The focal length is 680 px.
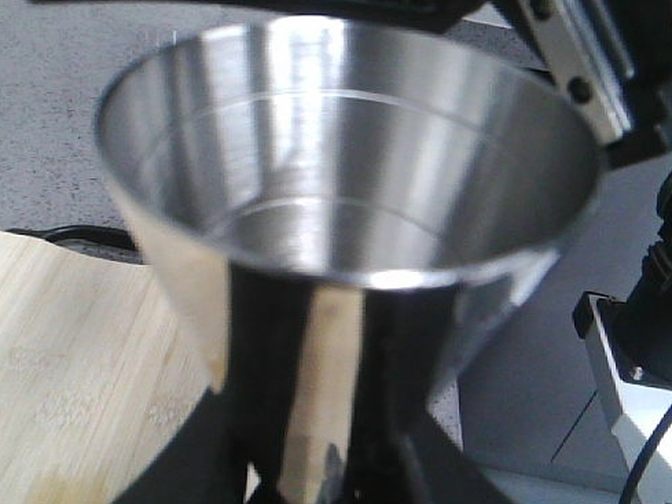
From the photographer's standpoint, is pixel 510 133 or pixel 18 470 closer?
pixel 510 133

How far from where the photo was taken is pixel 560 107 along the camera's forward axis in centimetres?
8.9

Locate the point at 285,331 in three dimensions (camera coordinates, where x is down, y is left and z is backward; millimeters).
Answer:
(7, 5, -61)

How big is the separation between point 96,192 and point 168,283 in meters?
0.340

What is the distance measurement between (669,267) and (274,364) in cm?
44.1

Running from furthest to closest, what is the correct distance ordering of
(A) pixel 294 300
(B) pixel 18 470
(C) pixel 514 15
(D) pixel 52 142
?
(D) pixel 52 142 → (B) pixel 18 470 → (C) pixel 514 15 → (A) pixel 294 300

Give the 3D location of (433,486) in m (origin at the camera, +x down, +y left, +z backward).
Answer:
(0.025, -0.011, -0.076)

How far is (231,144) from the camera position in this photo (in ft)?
0.336

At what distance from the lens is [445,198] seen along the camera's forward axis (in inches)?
4.30

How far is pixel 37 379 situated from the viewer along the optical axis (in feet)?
0.865

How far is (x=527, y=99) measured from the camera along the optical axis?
0.094 m

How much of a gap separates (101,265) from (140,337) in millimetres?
49

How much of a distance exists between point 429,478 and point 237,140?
0.183 feet

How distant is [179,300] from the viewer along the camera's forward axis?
0.226 ft

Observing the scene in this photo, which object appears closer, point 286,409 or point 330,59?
point 286,409

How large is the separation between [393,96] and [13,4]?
554 millimetres

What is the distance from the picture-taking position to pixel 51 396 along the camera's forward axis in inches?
10.22

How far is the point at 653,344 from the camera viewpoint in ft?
1.563

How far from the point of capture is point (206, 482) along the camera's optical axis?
0.074 m

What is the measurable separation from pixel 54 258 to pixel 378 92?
0.252 m

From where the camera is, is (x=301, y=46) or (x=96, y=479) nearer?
(x=301, y=46)

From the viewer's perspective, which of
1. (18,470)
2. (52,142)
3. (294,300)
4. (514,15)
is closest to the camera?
(294,300)

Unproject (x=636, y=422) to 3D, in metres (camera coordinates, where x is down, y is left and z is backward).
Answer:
(0.115, -0.204, -0.477)
